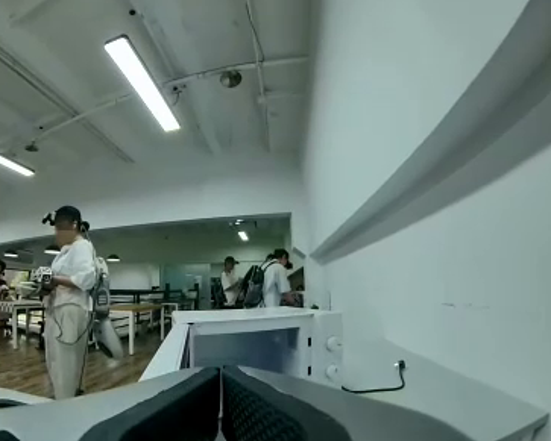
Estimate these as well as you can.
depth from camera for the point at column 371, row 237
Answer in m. 1.50 meters.
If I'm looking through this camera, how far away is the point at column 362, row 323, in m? 1.61 meters.
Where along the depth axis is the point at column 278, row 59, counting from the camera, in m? 1.95 meters.
